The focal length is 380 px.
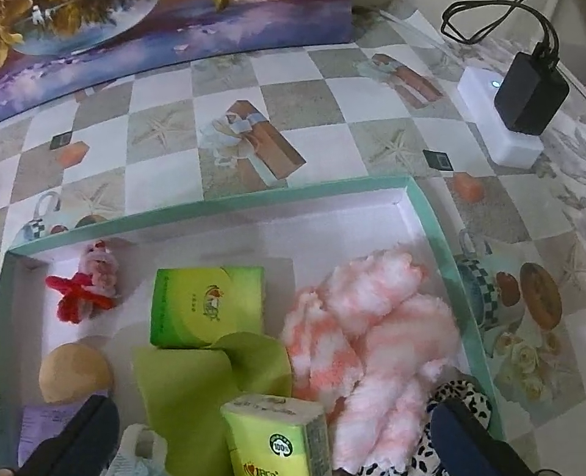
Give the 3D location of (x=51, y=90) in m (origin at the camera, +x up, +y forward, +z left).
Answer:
(0.179, 0.340, 0.268)

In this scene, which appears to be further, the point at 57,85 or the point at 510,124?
the point at 57,85

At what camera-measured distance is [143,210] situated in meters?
0.265

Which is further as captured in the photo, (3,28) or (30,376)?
(3,28)

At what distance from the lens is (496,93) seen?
1.029 feet

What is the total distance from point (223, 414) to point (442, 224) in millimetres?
202

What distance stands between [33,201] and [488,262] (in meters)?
0.376

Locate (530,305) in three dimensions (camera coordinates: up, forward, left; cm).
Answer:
(-4.4, 23.6, -17.7)

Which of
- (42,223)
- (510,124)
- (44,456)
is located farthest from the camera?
(510,124)

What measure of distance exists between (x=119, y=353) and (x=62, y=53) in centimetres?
32.9

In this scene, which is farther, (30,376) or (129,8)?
(129,8)

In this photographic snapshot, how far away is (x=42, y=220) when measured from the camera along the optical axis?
262 mm

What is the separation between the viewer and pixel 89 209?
10.51 inches

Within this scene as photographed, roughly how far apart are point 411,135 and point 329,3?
18.4 cm

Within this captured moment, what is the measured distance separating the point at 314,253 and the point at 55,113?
1.050 ft

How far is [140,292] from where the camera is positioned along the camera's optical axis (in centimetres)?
22.9

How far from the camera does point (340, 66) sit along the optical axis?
0.359 metres

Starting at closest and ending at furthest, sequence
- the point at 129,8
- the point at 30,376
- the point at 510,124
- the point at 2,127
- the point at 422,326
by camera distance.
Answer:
the point at 422,326
the point at 30,376
the point at 510,124
the point at 129,8
the point at 2,127

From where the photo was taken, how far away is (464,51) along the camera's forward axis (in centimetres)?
40.7

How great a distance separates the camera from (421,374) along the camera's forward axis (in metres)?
0.165

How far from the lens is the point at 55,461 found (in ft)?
0.203

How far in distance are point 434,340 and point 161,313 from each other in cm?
14.5

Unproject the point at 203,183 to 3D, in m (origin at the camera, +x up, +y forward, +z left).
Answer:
(0.042, 0.277, 0.067)
